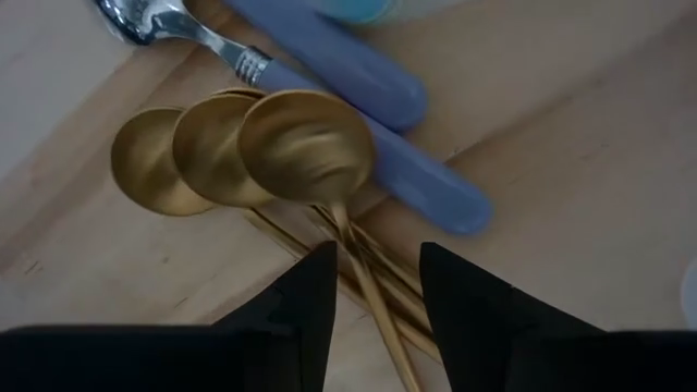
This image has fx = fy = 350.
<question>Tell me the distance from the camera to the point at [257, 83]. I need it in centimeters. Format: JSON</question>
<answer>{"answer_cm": 10.6}</answer>
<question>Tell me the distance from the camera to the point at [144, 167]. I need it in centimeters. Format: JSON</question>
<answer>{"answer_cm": 10.3}</answer>
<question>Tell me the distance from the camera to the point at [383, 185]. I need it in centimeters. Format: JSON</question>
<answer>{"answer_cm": 11.2}</answer>
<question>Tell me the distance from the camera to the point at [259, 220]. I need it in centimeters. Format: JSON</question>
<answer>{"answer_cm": 12.2}</answer>
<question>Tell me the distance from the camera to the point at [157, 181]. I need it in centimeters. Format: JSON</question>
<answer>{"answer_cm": 10.4}</answer>
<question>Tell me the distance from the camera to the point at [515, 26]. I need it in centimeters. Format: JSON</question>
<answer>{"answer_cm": 10.1}</answer>
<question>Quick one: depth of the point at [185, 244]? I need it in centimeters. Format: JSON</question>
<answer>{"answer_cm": 13.3}</answer>
